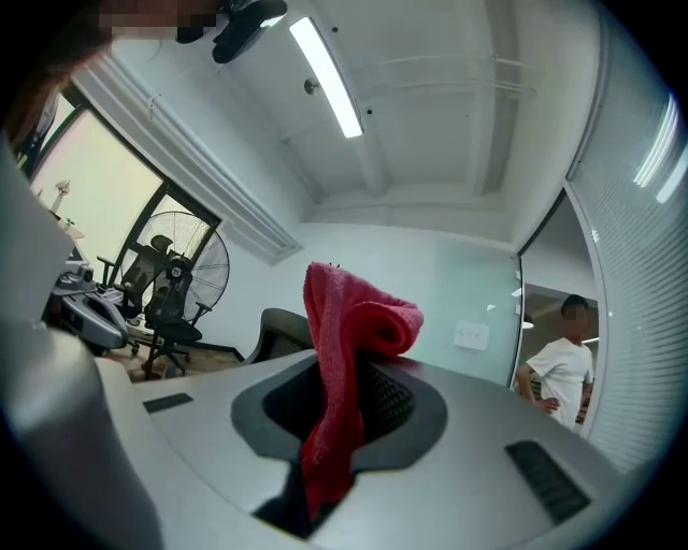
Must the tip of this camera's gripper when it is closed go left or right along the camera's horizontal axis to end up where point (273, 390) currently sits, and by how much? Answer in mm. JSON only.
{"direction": "left", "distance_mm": 23}

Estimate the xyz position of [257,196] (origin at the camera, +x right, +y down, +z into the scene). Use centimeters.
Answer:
(-128.4, -110.1, 209.8)

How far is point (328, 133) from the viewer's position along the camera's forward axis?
6.170ft

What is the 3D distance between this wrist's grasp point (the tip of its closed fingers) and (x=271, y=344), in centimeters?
16.8

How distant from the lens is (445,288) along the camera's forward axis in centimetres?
140.0

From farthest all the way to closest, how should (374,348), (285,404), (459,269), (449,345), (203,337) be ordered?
(203,337)
(459,269)
(449,345)
(374,348)
(285,404)

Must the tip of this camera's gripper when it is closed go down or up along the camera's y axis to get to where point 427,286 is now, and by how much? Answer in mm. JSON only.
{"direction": "down", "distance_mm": 104}

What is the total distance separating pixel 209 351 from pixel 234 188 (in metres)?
2.261

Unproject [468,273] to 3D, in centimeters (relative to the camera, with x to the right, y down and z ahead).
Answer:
(121.0, 2.9, 135.7)

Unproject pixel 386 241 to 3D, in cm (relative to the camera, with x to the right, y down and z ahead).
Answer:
(51.9, -36.3, 194.4)

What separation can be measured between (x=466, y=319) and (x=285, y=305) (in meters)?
2.127

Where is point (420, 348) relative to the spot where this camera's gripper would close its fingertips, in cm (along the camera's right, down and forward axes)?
(68.4, 64.1, 116.7)

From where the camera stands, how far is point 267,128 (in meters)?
1.812

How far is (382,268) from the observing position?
71.00 inches

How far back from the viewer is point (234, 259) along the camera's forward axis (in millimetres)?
2205

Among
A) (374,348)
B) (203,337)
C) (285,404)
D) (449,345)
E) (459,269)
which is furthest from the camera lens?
(203,337)

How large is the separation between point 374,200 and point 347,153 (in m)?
0.842

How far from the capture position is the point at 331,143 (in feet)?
6.622

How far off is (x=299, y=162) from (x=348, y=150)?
36.77 inches

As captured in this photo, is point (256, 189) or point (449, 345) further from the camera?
point (256, 189)

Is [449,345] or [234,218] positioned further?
[234,218]

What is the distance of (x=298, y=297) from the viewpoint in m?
2.134

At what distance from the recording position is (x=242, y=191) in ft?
5.246

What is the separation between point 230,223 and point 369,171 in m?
2.151

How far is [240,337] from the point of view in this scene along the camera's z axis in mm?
2254

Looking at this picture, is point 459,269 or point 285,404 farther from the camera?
point 459,269

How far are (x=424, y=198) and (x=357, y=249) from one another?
125.2 centimetres
